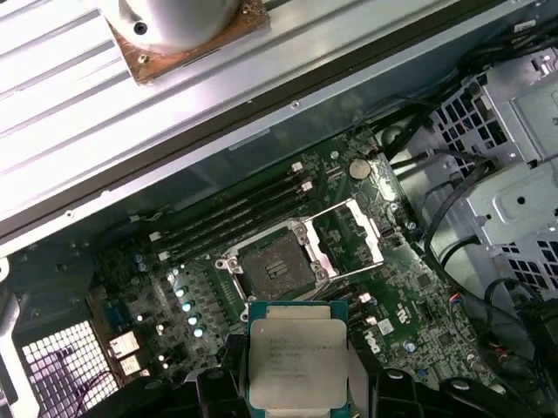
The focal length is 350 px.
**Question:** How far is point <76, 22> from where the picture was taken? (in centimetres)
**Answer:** Estimated at 37.6 centimetres.

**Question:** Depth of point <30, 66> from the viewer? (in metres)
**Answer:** I'd estimate 0.373 metres.

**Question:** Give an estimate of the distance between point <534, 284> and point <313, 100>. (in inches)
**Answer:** Around 11.0 inches, point to point.

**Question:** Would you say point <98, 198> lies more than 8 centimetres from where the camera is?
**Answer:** yes

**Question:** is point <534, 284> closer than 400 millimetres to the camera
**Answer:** yes

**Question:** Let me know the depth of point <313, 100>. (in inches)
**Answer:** Close to 7.5 inches.

